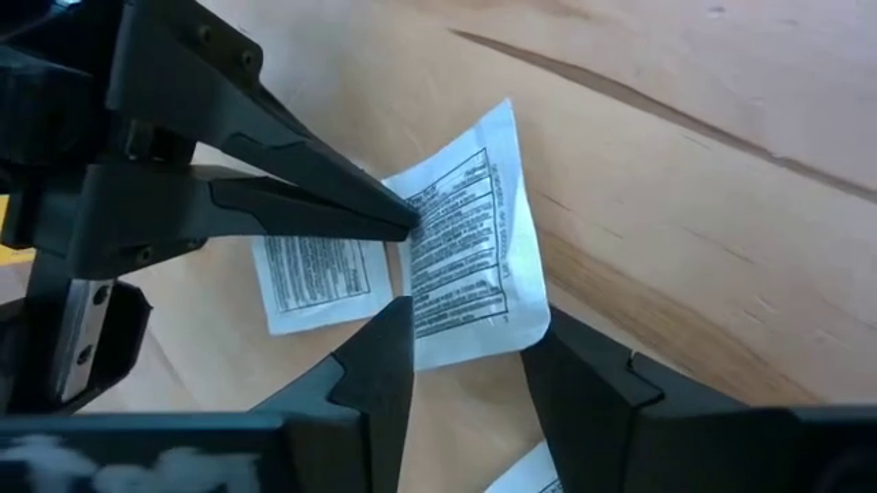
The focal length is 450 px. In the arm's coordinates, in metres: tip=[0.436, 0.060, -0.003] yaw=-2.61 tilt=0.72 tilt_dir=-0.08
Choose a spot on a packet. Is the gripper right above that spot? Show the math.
Packet: pixel (459, 254)
Where the gripper would land: (479, 321)
Offset right in the image ~ -0.006 m
Offset up in the image ~ 0.017 m
Image right, in the arm's axes = (cos(yaw), sin(yaw)) = (cos(-2.61), sin(-2.61)) = (-0.862, -0.507)
Image up, in the arm's axes = (-sin(yaw), cos(yaw)) = (0.507, -0.862)
Move = offset right * image right + offset up * image up = -0.006 * (-0.862, -0.507) + 0.017 * (0.507, -0.862) = (0.014, -0.012) m
Target = tip + move = (0.436, 0.060) + (0.014, -0.012) = (0.450, 0.048) m
Distance to move = sqrt(0.014**2 + (-0.012)**2) = 0.018 m
Lined up (within 0.02 m)? 0.018 < 0.02, so yes
